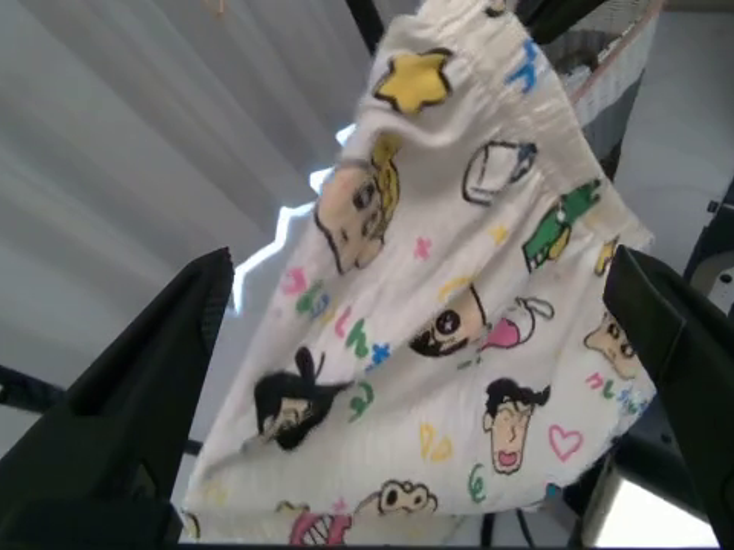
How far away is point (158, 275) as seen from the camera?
4.397ft

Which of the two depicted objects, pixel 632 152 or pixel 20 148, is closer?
pixel 20 148

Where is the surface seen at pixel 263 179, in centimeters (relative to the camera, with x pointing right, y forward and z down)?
(-30.6, 149.6, -28.6)

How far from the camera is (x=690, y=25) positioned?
54.95 inches

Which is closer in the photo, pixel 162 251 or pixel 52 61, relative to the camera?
pixel 52 61

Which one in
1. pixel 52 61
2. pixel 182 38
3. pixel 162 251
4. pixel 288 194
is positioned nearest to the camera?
pixel 52 61

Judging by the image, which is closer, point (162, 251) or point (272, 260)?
point (162, 251)

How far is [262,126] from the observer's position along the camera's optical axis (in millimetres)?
1395

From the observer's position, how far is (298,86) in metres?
1.439

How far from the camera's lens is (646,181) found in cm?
122.3

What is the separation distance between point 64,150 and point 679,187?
1423mm

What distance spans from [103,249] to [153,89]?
40.4 cm

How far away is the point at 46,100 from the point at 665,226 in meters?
1.396

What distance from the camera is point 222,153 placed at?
1376 millimetres

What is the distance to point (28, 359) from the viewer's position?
1.183m

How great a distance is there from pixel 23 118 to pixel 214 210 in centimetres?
49.3

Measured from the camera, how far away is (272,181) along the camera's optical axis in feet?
4.953

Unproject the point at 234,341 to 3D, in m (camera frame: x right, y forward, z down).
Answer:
(-0.386, 1.471, 0.197)

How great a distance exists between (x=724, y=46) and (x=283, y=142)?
1258 millimetres

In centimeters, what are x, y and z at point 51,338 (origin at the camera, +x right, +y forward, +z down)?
(-76.2, 121.2, 15.4)

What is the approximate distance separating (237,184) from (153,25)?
454 mm

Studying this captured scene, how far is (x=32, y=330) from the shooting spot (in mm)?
1174

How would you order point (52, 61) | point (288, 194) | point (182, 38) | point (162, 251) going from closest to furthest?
point (52, 61) < point (182, 38) < point (162, 251) < point (288, 194)
